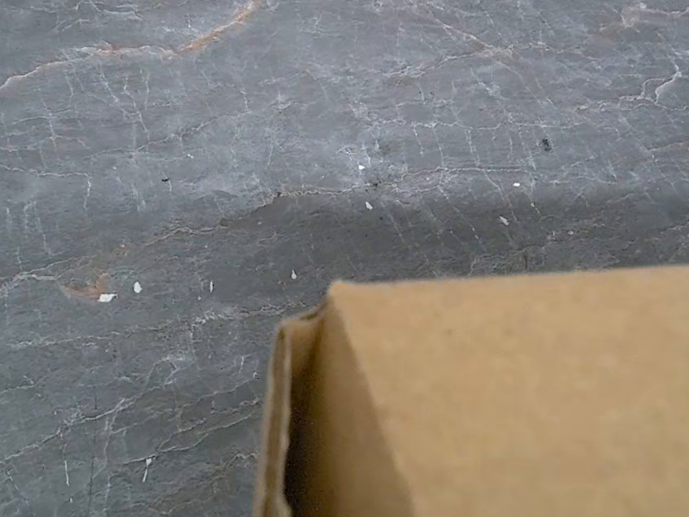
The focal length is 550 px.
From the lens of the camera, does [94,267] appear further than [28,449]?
Yes

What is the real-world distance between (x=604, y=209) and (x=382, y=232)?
5.05 inches

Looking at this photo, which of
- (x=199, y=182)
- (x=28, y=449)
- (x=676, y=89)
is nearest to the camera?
(x=28, y=449)

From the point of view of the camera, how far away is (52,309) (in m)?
0.225

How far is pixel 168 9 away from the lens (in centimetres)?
34.1

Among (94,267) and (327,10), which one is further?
(327,10)

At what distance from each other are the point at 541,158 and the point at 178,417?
243mm

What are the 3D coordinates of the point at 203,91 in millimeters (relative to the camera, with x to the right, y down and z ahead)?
(-82, -87, 312)

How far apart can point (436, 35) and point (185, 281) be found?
23.2 centimetres

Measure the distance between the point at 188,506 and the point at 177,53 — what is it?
0.789 ft

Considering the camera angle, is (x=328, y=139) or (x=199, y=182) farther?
(x=328, y=139)

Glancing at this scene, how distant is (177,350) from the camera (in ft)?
0.746

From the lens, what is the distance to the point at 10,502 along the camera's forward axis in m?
0.181

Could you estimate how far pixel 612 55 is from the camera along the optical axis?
1.318 ft

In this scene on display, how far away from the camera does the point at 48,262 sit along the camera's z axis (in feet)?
0.775

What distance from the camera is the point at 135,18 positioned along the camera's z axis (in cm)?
33.2

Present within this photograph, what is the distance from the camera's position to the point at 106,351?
22.0 centimetres

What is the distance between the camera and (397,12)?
15.03 inches

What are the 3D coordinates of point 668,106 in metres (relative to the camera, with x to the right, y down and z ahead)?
(0.199, -0.086, 0.385)

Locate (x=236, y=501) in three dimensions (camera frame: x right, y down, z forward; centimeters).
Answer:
(-4.2, 8.8, 20.0)

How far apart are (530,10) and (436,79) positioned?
10.4 centimetres

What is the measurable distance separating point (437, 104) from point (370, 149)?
57 mm

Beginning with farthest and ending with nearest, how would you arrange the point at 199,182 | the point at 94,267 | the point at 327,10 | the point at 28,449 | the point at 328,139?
1. the point at 327,10
2. the point at 328,139
3. the point at 199,182
4. the point at 94,267
5. the point at 28,449
